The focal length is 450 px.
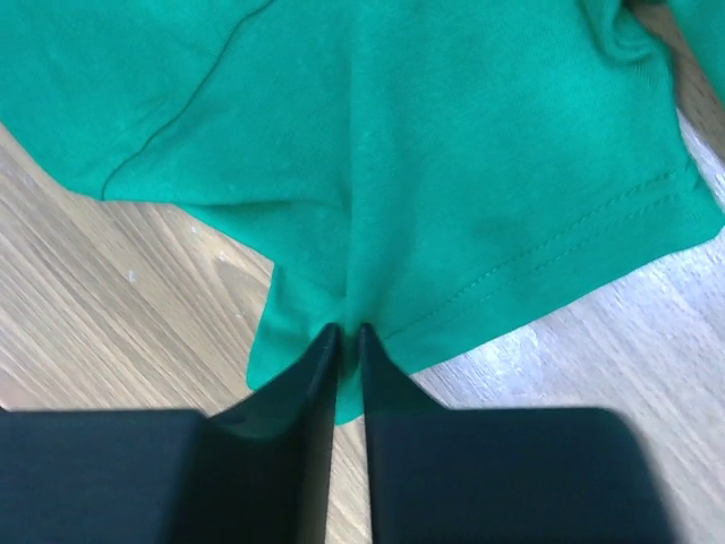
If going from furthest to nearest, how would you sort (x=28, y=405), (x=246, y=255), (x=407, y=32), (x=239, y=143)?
(x=28, y=405), (x=246, y=255), (x=239, y=143), (x=407, y=32)

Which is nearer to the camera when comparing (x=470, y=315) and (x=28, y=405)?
(x=470, y=315)

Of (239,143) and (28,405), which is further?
(28,405)

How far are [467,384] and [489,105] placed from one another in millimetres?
96

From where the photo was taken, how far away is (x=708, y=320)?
0.437ft

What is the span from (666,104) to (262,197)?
0.120m

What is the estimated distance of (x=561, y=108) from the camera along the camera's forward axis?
0.396 ft

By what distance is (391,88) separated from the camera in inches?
5.03

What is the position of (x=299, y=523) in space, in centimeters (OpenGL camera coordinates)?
(-1.0, -3.7, -6.7)

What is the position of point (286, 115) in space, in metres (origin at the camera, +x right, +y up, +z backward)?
(-0.026, 0.051, -0.142)

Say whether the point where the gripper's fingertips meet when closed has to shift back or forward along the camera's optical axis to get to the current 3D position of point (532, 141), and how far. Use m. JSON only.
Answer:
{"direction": "back", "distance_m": 0.023}

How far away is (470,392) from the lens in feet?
0.540

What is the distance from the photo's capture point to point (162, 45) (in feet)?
0.476

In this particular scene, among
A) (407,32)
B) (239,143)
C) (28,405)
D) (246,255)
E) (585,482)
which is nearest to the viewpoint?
(585,482)

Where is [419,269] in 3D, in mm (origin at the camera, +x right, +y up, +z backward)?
(18, 2, -148)

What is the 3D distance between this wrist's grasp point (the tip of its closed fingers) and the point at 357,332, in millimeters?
5

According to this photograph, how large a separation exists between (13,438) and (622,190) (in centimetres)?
13.9

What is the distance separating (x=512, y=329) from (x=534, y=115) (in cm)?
6.7

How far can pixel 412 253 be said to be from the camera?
0.479 ft

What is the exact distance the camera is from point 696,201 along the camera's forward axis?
0.387 ft

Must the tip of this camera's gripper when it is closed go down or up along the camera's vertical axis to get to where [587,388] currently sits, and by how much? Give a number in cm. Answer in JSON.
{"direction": "down", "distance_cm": 1.9}

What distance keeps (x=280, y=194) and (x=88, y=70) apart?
8.3cm

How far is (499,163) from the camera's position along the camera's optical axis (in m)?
0.131

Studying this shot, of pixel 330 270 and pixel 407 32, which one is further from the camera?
pixel 330 270

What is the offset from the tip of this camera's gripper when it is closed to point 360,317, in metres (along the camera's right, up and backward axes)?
(0.004, 0.005, -0.004)

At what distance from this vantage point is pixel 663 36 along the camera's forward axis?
0.112 meters

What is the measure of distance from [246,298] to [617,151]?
136 mm
